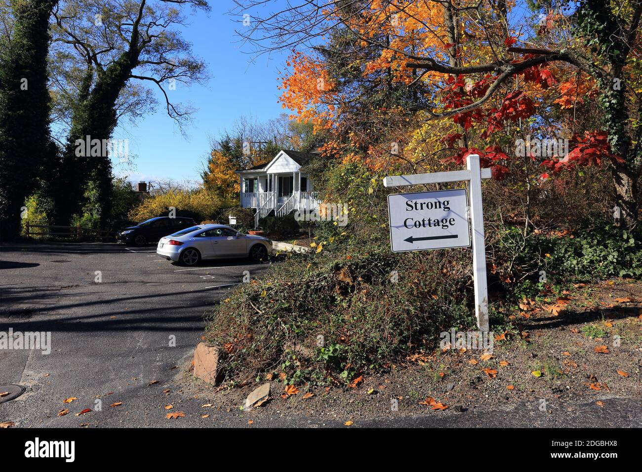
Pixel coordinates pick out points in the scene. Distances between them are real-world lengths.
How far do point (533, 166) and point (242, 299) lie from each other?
6.17 meters

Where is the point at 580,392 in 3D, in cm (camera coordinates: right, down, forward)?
(233, 141, 396)

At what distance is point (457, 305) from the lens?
17.9 feet

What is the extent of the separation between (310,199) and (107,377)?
73.6ft

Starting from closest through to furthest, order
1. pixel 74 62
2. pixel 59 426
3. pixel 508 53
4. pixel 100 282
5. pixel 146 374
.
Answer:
pixel 59 426, pixel 146 374, pixel 508 53, pixel 100 282, pixel 74 62

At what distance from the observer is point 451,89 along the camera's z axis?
711 cm

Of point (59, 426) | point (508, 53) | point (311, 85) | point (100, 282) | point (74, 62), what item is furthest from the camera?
point (74, 62)

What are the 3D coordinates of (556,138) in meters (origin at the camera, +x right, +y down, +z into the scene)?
(4.83, -2.00, 9.03)

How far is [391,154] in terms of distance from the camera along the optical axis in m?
7.00

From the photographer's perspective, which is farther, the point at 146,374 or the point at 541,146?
the point at 541,146

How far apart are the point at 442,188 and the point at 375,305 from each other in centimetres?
295

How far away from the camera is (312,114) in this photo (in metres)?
19.4

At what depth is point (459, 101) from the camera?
705 cm

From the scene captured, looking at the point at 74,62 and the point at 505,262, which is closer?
the point at 505,262

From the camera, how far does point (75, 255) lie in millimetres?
17422

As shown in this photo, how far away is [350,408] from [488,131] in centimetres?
483

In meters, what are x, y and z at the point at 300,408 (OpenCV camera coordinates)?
(-0.21, 1.70, 4.32)

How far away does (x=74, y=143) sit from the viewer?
2545 cm

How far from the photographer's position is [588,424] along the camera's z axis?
11.5ft

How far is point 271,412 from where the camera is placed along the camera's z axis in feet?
14.2

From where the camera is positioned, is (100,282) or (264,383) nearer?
(264,383)

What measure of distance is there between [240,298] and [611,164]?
6510 millimetres

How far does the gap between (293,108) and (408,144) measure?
416 inches
